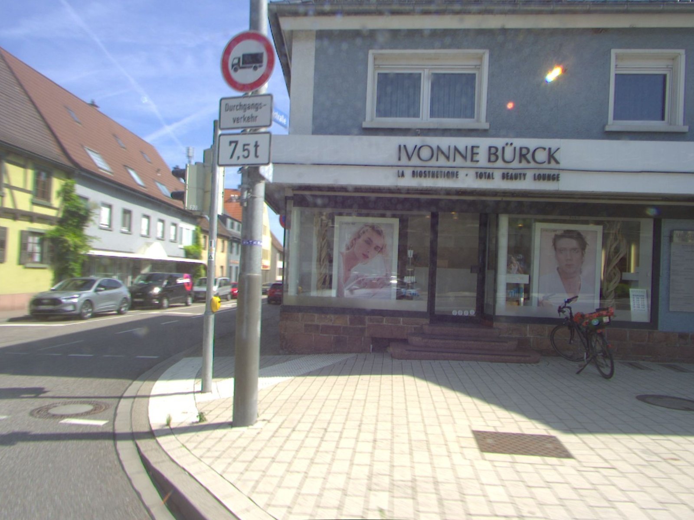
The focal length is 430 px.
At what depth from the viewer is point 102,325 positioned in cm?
1391

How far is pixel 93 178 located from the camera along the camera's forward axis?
2206cm

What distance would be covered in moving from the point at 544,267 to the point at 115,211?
21294 millimetres

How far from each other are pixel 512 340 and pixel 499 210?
2315mm

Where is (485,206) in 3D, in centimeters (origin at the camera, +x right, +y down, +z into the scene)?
(256, -95, 785)

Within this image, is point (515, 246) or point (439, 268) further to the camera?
point (515, 246)

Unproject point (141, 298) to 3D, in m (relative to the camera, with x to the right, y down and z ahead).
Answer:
(-9.47, 1.71, 19.81)

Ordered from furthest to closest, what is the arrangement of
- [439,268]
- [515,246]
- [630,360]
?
1. [515,246]
2. [439,268]
3. [630,360]

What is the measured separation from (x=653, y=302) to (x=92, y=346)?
38.2 ft

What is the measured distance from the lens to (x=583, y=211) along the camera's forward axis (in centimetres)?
760

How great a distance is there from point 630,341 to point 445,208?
13.4 ft

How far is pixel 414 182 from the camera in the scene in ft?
23.6

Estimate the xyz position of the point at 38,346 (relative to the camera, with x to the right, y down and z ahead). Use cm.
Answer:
(-683, 184, 952)

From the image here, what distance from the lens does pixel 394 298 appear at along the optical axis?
8869 mm

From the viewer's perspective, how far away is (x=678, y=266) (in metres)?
7.57

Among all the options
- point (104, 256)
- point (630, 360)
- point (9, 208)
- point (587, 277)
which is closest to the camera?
point (630, 360)

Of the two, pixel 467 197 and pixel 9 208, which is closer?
pixel 467 197

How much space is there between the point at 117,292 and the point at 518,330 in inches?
638

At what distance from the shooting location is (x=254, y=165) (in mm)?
4372

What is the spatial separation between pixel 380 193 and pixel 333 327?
2713 mm

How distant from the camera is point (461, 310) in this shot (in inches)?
409

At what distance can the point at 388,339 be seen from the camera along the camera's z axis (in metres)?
8.37

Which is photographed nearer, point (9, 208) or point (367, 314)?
point (367, 314)
